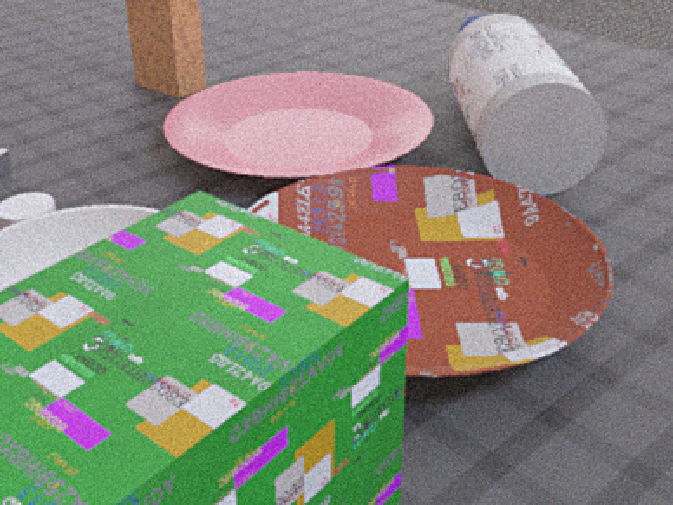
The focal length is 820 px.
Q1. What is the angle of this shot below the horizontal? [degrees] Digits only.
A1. 32

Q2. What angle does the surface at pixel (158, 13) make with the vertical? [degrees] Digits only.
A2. 0

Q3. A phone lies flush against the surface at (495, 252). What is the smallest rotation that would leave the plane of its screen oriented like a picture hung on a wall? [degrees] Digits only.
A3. 90

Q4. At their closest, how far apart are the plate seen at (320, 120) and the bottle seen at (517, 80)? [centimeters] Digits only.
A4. 1.7

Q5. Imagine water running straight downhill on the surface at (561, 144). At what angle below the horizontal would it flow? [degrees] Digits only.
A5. 90

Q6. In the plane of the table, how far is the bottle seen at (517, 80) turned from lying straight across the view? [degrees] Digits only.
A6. 89

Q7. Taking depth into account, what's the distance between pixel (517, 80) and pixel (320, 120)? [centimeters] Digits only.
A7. 13.7

